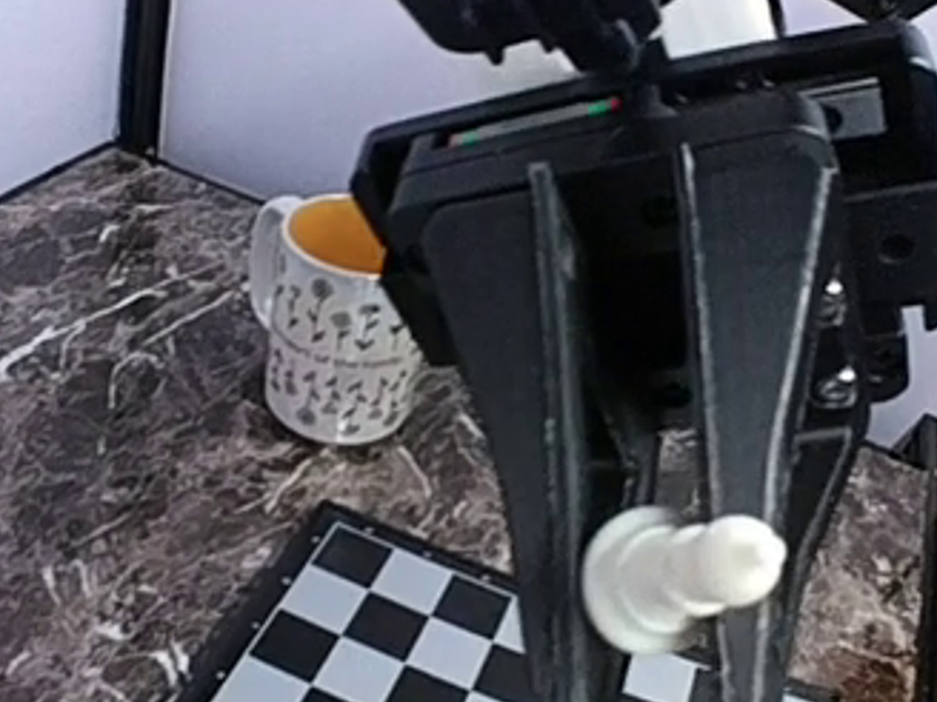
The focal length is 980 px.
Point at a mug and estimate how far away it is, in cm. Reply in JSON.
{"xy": [344, 358], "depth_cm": 51.2}
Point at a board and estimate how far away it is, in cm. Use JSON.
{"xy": [364, 692], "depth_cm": 40.3}
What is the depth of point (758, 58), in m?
0.148
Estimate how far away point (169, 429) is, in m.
0.533
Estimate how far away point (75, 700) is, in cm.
37.9
